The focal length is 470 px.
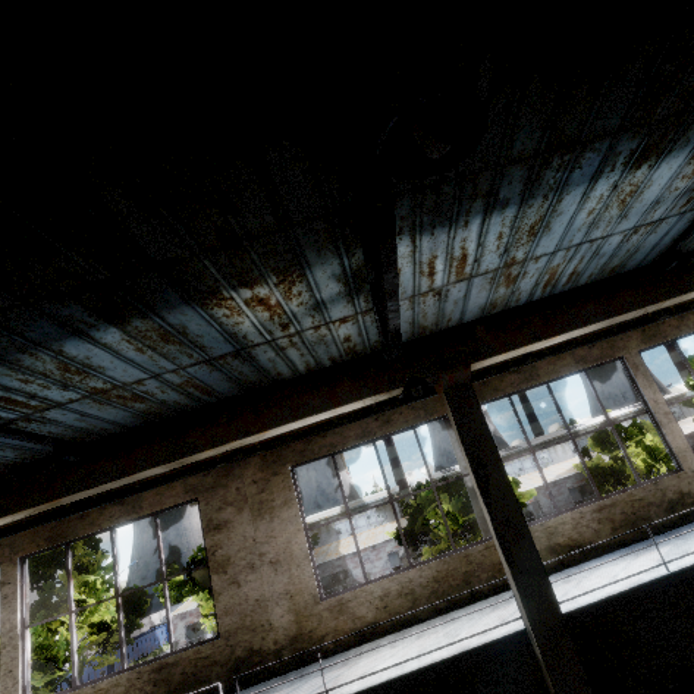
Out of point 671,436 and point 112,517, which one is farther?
point 112,517

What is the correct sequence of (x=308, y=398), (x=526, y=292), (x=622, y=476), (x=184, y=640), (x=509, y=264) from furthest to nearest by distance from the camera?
(x=184, y=640) → (x=622, y=476) → (x=526, y=292) → (x=509, y=264) → (x=308, y=398)

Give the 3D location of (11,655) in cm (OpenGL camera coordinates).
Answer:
(-632, -581, -1003)

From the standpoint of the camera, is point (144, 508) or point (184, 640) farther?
point (184, 640)

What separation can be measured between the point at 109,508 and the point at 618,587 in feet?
32.0

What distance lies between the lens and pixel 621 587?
6.88 meters

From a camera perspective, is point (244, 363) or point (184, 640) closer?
point (244, 363)

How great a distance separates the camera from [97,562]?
28.0 metres

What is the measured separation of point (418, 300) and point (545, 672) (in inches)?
236

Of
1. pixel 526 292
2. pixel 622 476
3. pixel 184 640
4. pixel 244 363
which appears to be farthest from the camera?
pixel 184 640

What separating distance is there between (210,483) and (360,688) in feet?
16.7

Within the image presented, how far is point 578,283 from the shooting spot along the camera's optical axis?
10632mm

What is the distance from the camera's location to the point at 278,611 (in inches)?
378

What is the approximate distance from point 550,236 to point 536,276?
5.27 feet

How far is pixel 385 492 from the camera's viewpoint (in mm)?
56062

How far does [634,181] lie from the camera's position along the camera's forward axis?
7003mm

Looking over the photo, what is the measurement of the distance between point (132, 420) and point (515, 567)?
8.16 m

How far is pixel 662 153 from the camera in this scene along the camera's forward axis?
648 centimetres

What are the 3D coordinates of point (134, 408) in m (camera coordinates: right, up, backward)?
(-4.24, -1.20, -10.05)

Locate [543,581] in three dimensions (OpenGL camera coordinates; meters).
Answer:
(2.71, -3.19, -6.41)

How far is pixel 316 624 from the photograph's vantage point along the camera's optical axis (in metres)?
9.43

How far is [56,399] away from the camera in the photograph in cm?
868

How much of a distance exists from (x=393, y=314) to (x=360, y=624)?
664 cm
